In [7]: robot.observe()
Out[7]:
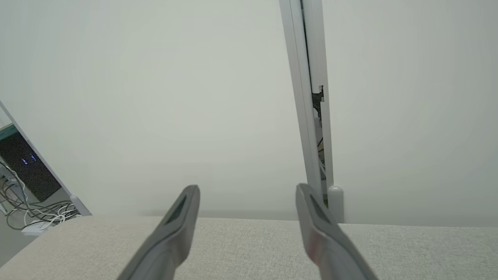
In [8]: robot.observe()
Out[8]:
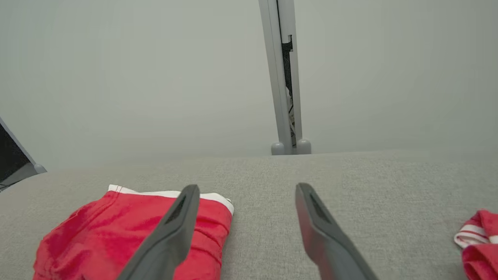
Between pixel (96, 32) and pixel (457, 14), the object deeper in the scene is pixel (96, 32).
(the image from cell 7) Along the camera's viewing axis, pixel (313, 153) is 58 cm out.
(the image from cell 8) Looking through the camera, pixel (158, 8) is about 58 cm away.
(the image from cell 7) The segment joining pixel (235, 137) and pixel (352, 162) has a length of 29 cm.
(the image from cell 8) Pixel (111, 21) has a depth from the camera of 61 cm.
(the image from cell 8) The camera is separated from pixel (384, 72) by 53 cm.
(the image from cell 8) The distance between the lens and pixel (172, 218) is 9 cm.
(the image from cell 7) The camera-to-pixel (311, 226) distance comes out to 8 cm.
